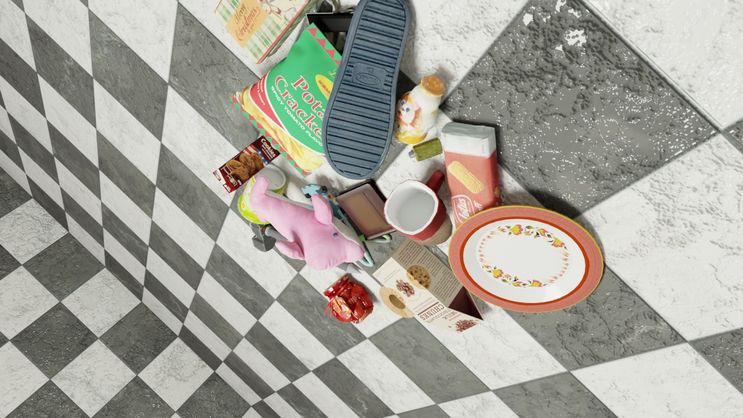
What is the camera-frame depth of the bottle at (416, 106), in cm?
76.7
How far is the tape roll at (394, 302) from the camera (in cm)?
114.6
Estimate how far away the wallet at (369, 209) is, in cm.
101.4
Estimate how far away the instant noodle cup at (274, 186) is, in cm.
115.6
